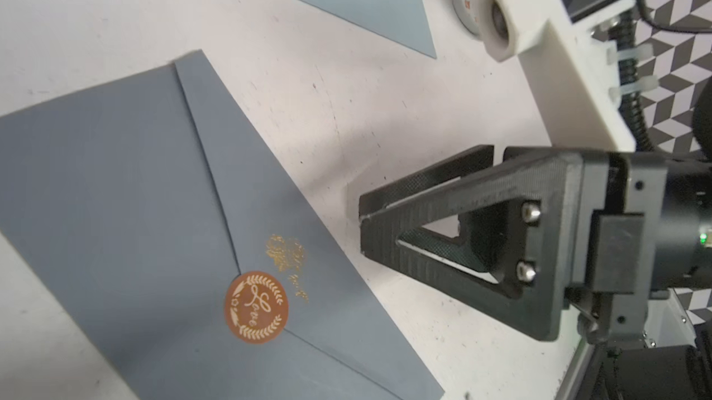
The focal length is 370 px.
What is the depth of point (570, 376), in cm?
30.3
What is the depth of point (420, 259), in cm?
15.2
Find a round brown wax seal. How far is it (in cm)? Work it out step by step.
Pixel: (257, 302)
Endpoints: (224, 307), (288, 307)
Apparent size = 288 - 224 = 64 px
Physical size ≈ 3.0 cm
Depth = focal length · physical size / apparent size = 370 · 3.0 / 64 = 17.3 cm
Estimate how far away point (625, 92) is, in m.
0.16
